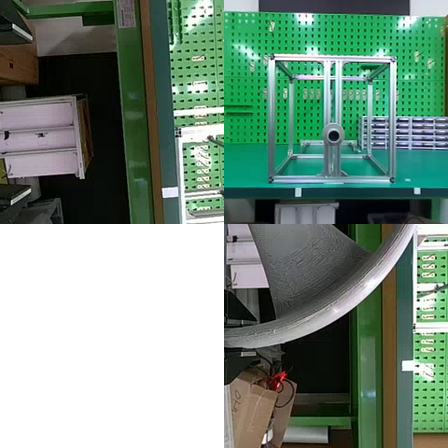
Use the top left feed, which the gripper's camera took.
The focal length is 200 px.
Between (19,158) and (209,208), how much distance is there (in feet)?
3.815

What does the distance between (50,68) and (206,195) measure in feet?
3.625

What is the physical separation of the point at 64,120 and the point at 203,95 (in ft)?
2.744

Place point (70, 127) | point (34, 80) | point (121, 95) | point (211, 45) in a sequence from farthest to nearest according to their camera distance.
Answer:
point (211, 45) → point (34, 80) → point (70, 127) → point (121, 95)

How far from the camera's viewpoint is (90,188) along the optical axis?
51.55 inches

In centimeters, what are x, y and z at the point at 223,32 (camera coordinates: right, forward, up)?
(67.4, 116.6, 48.3)

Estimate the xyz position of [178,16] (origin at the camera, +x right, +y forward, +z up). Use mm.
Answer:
(397, 1167, 568)

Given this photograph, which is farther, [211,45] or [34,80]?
[211,45]

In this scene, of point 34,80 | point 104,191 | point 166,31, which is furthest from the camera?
point 104,191

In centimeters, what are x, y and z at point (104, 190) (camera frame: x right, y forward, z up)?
(-4.9, 131.0, -51.3)

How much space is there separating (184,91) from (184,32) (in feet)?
1.169

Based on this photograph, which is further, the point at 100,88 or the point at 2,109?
the point at 100,88

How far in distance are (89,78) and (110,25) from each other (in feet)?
1.233

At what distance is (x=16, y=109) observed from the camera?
0.877 meters

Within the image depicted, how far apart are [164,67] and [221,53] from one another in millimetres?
1050

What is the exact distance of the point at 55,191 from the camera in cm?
131.5

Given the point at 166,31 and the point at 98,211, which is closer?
the point at 166,31

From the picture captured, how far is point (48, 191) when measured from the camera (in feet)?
4.317

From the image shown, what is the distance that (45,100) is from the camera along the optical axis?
86.7cm

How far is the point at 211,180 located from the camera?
1.230 m

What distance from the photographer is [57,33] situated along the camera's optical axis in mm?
1326

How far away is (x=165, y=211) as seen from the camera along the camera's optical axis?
35.9cm

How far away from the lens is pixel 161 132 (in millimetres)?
350
